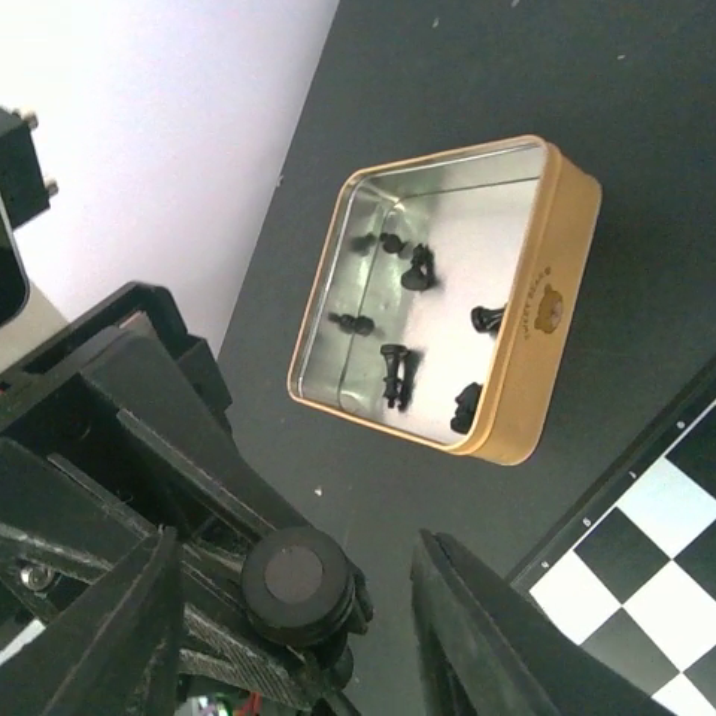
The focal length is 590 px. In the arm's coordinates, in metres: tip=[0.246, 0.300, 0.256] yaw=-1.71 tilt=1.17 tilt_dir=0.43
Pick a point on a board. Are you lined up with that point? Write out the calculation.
Board: pixel (649, 575)
Where the gripper would land if lowered straight down: (313, 564)
Gap right in the image: about -0.041 m, after correcting for the viewing angle (in raw pixels, the point is right of the landing spot)
Gap up in the image: about 0.012 m
Image right, in the arm's axes = (cos(yaw), sin(yaw)) = (cos(-1.71), sin(-1.71)) = (-0.139, -0.990)
Image up, in the arm's axes = (-sin(yaw), cos(yaw)) = (0.990, -0.139)
Move = gap right * image right + gap up * image up = -0.041 * (-0.139, -0.990) + 0.012 * (0.990, -0.139) = (0.018, 0.039) m
Target = tip + move = (0.246, 0.300) + (0.018, 0.039) = (0.264, 0.339) m
Distance to move = sqrt(0.018^2 + 0.039^2) = 0.043 m
Lined up (within 0.02 m)? 0.043 >= 0.02, so no
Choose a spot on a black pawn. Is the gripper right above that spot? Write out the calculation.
Black pawn: pixel (487, 319)
Where the gripper would land if lowered straight down: (313, 564)
Gap right in the image: about -0.104 m, after correcting for the viewing angle (in raw pixels, the point is right of the landing spot)
Gap up in the image: about 0.170 m
Image right, in the arm's axes = (cos(yaw), sin(yaw)) = (cos(-1.71), sin(-1.71)) = (-0.139, -0.990)
Image up, in the arm's axes = (-sin(yaw), cos(yaw)) = (0.990, -0.139)
Move = gap right * image right + gap up * image up = -0.104 * (-0.139, -0.990) + 0.170 * (0.990, -0.139) = (0.183, 0.079) m
Target = tip + move = (0.246, 0.300) + (0.183, 0.079) = (0.429, 0.379) m
Distance to move = sqrt(0.183^2 + 0.079^2) = 0.199 m
Lined up (within 0.02 m)? 0.199 >= 0.02, so no
